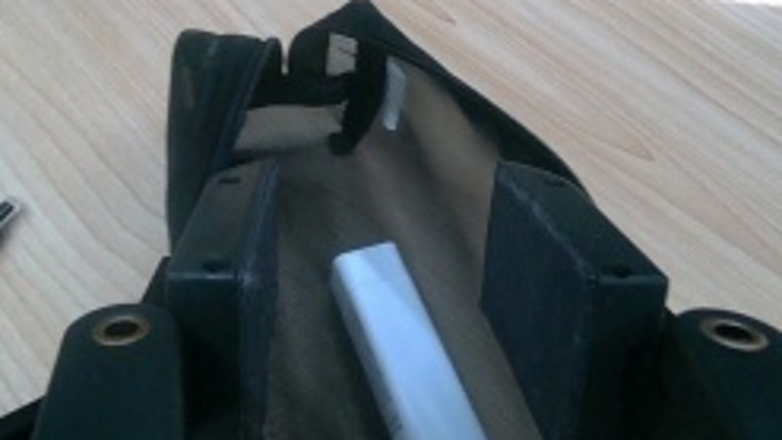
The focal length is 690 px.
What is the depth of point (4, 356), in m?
0.198
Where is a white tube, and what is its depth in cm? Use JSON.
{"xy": [428, 422], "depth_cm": 16.8}
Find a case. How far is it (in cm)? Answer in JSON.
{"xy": [220, 102], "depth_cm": 16.6}
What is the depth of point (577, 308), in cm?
7.5
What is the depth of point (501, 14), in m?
0.304
